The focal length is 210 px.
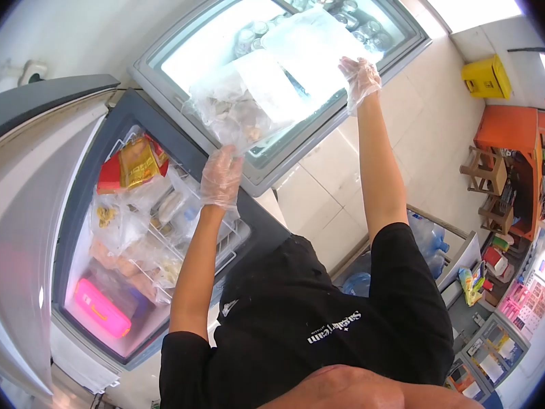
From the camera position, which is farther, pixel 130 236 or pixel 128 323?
pixel 128 323

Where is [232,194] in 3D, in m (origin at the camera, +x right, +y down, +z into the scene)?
(-0.081, -0.020, 0.421)

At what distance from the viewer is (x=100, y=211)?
548mm

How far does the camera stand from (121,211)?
1.753ft

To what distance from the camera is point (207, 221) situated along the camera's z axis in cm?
40.1

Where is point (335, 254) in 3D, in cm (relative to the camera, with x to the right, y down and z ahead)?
(49.0, 38.0, 153.5)

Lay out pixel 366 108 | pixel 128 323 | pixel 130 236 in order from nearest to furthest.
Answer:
pixel 366 108, pixel 130 236, pixel 128 323

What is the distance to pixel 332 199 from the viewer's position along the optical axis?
1.456m

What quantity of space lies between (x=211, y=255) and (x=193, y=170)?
282 mm

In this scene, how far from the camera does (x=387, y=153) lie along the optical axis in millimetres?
341

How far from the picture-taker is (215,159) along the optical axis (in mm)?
400

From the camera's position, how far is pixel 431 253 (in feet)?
3.531

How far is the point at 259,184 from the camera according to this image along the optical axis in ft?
1.731

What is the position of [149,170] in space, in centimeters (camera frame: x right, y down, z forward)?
(-33.4, -9.4, 49.3)

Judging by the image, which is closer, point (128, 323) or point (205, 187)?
point (205, 187)

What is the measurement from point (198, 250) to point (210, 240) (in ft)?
0.108

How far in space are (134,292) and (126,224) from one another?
0.822m

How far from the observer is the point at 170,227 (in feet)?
2.565

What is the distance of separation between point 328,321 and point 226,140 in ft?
1.232

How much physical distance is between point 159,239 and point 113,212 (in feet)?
0.633

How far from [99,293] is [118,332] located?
287 millimetres

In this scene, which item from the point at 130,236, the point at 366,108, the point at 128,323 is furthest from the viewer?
the point at 128,323
